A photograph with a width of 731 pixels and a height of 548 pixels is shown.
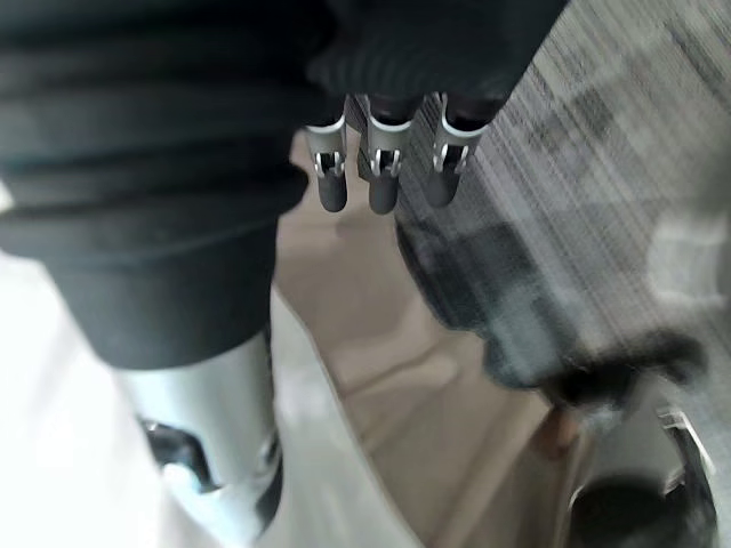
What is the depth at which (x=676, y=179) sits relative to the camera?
521 millimetres

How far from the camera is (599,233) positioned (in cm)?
57.6

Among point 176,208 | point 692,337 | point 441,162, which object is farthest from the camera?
point 692,337

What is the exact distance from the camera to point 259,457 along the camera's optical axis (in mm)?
82

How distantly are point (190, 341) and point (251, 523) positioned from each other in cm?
7.2

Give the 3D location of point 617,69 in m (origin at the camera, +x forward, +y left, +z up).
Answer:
(0.561, -0.429, 0.360)

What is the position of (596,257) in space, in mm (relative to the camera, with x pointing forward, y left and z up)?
(579, -403, 51)

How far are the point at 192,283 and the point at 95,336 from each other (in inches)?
0.87

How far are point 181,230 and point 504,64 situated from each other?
7.3 centimetres

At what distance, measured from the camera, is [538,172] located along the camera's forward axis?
615 millimetres

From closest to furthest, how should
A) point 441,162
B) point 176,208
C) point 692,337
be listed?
point 176,208
point 441,162
point 692,337

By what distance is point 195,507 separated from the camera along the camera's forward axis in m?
0.09

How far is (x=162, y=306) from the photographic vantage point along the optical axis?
6.1 cm

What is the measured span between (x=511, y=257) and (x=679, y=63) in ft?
1.26

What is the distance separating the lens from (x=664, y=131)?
20.77 inches

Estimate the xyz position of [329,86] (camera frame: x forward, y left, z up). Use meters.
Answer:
(0.065, 0.005, 0.038)

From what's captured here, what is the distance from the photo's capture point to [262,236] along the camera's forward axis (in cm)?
6.8

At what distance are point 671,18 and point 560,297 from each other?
471 mm

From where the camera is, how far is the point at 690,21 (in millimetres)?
512

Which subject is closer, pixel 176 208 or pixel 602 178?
pixel 176 208

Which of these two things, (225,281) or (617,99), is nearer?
(225,281)

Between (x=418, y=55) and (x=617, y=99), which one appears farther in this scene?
(x=617, y=99)

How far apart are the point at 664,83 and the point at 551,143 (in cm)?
17.4
